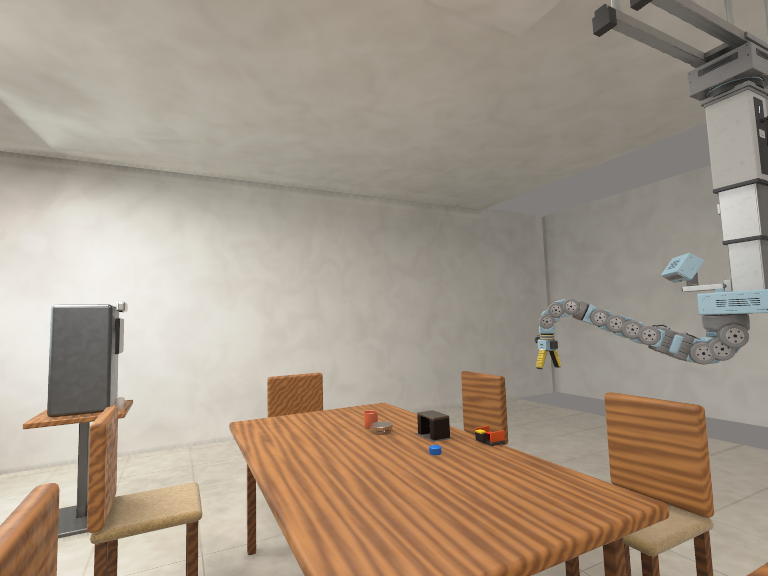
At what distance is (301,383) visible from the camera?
10.665 ft

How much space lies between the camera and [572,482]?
4.835 feet

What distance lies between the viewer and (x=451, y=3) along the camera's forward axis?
7.868ft

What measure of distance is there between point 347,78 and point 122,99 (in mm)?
1852

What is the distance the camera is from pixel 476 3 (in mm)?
2404

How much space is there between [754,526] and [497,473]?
228.5cm

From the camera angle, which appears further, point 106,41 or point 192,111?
point 192,111

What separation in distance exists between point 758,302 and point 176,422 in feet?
16.825

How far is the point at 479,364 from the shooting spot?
262.90 inches

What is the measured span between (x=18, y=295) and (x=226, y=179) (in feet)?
8.072

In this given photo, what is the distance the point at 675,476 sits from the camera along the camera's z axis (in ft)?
5.906

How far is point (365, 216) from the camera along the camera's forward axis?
5.984m

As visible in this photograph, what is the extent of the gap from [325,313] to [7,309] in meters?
3.325

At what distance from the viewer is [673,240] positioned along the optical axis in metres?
5.686

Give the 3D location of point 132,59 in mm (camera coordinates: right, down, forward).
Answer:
(-1740, -1581, 2829)

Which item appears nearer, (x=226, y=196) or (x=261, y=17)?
(x=261, y=17)

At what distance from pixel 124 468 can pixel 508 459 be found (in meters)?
3.983

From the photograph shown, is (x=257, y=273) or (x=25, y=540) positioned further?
(x=257, y=273)

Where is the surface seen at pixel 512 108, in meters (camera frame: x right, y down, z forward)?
(1.147, -1.602, 3.651)

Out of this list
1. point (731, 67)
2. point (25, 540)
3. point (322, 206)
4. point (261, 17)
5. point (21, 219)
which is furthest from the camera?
point (322, 206)

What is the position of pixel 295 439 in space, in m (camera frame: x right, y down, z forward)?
(-0.462, 0.792, 2.137)

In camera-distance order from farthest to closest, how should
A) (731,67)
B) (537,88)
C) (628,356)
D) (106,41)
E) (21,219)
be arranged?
1. (628,356)
2. (21,219)
3. (537,88)
4. (106,41)
5. (731,67)

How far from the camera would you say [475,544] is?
1088 millimetres
